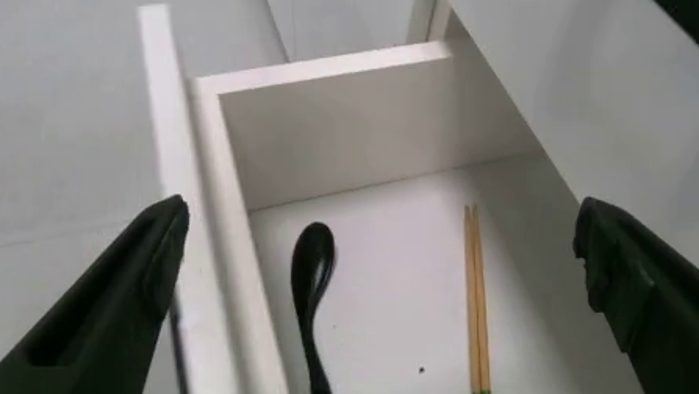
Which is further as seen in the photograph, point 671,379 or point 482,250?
point 482,250

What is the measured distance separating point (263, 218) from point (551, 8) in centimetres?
27.1

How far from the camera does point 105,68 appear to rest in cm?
107.6

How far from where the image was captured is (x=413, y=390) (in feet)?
1.183

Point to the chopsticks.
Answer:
(476, 343)

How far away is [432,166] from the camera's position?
18.08 inches

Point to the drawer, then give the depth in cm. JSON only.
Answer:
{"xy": [232, 241], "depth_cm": 25.8}

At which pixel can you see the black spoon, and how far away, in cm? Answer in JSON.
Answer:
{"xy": [311, 269], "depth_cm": 39.4}

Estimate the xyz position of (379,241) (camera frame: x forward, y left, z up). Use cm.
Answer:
(42.6, -2.4, -3.8)

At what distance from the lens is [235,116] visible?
1.163 ft

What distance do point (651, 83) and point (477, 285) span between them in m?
0.231

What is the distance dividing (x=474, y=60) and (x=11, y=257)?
802 mm

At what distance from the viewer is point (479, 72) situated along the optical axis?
39.2cm

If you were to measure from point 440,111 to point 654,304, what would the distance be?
330mm

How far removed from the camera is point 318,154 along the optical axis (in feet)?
1.344

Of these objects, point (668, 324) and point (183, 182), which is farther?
point (183, 182)

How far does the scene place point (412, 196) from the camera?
452 mm

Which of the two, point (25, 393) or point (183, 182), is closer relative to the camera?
point (25, 393)

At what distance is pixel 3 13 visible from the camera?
45.22 inches

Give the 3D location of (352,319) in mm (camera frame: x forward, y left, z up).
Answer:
(389, -2, -94)
